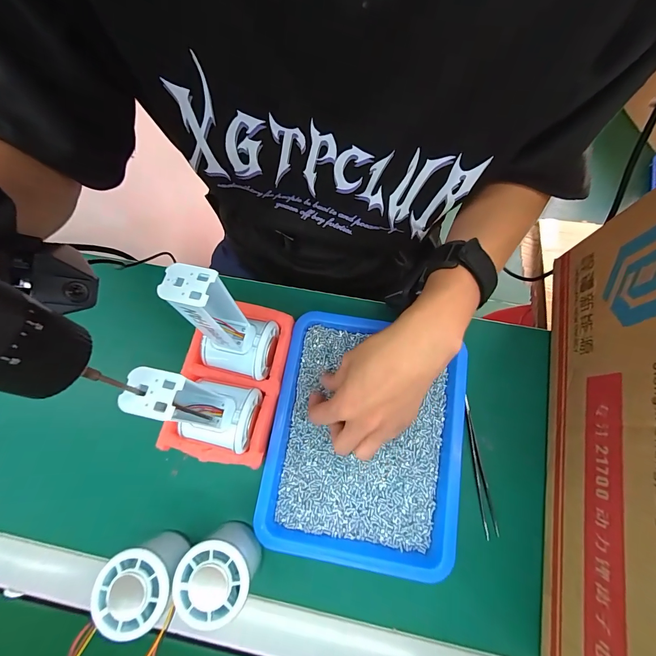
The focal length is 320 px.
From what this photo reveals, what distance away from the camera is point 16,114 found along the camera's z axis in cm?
20.8

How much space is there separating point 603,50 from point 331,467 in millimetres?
351

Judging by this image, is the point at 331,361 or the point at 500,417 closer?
the point at 331,361

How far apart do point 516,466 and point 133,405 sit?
357 millimetres

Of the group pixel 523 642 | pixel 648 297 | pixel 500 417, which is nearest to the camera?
pixel 648 297

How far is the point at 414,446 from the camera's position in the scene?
309 millimetres

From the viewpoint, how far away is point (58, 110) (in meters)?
0.213

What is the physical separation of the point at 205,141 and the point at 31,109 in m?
0.110

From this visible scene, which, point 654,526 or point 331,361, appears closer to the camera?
point 654,526

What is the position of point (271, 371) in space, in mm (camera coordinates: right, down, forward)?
(-53, 41, 303)

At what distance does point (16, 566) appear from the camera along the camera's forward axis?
1.122ft

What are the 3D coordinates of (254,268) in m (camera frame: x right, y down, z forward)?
(-0.106, -0.085, 0.466)

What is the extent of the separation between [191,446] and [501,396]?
33.8 centimetres

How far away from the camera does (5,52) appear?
0.186 meters

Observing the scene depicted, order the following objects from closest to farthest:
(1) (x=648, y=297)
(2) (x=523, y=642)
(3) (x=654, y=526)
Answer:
1. (3) (x=654, y=526)
2. (1) (x=648, y=297)
3. (2) (x=523, y=642)

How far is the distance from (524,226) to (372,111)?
0.576 feet

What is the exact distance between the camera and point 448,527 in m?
0.280

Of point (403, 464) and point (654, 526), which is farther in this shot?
point (403, 464)

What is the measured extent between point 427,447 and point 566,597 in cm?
14.5

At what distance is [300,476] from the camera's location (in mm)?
308

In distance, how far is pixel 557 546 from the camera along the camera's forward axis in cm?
27.6

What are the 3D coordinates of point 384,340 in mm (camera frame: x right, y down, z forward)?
(44, 10, 252)

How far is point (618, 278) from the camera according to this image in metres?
0.263
